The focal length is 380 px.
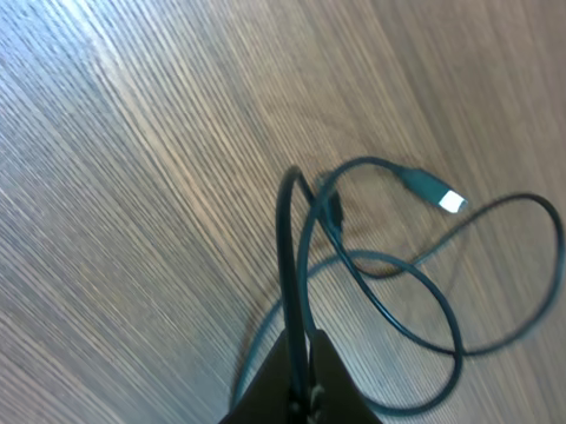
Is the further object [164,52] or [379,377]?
[379,377]

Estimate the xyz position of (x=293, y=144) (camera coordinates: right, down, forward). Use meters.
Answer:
(0.006, -0.035, 0.199)

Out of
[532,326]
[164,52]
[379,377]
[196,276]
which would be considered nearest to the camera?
[164,52]

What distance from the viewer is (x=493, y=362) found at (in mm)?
274

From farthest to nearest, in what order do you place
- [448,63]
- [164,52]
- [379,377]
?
[379,377], [448,63], [164,52]

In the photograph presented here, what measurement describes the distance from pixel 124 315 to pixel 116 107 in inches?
3.84

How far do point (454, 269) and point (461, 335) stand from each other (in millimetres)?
51

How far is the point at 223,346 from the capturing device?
0.683ft

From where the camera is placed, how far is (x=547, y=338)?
288 millimetres

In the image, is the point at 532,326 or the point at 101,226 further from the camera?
the point at 532,326

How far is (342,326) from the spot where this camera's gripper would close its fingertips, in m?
0.141

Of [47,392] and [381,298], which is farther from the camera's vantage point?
[381,298]

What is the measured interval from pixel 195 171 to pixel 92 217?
0.164 feet

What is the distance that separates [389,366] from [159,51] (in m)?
0.225

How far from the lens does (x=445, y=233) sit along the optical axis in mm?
239

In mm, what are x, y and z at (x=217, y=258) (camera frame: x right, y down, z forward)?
(-33, 24, 199)

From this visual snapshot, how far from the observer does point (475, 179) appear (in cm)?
23.8

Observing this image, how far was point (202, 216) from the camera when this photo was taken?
19.2 cm

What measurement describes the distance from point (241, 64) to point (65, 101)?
0.078 meters

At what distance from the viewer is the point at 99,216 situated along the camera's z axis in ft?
0.587

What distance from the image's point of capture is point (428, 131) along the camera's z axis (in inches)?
8.73

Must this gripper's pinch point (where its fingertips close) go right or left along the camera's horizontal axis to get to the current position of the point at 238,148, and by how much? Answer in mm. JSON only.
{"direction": "left", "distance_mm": 27}

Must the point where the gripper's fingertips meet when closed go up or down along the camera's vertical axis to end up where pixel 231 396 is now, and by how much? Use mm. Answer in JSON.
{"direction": "down", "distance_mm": 69}

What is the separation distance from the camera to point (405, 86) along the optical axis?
21.2 cm

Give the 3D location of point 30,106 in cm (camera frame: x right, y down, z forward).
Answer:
(-10.4, -4.3, 16.3)

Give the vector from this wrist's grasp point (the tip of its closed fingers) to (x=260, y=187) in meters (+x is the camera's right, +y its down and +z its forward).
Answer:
(-0.017, -0.046, 0.103)

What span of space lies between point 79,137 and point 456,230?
21.7 centimetres
